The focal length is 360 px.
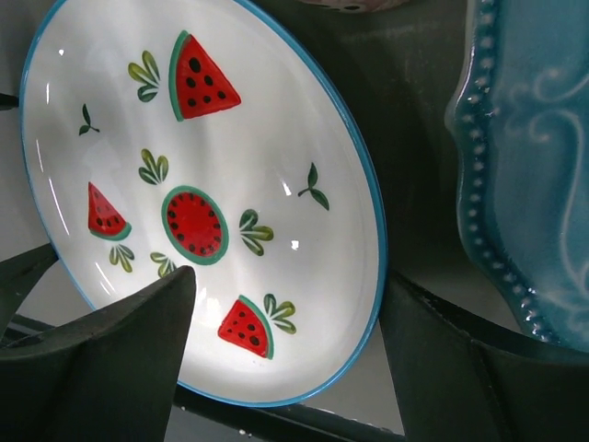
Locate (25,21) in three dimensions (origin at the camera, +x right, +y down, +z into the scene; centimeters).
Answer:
(-14.3, -10.7, 18.9)

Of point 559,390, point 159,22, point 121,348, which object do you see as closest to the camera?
point 559,390

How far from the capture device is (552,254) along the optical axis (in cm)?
10.3

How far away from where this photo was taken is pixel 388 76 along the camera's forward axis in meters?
0.120

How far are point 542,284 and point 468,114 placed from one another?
0.055m

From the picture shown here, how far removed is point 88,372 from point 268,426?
0.192m

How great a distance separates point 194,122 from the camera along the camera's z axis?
0.154 m

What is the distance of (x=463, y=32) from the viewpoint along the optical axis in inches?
4.19

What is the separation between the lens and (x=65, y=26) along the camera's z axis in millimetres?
158

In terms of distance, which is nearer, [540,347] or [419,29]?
[540,347]

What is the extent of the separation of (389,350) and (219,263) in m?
0.093

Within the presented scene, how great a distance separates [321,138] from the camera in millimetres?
124

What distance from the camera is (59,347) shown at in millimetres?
68

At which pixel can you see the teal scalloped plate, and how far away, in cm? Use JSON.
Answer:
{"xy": [534, 166], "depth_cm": 9.7}

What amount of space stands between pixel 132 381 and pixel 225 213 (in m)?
0.090

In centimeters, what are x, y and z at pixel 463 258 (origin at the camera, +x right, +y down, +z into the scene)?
(6.2, 1.2, 13.1)

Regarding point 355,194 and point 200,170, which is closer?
point 355,194

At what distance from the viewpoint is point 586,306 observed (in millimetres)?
104
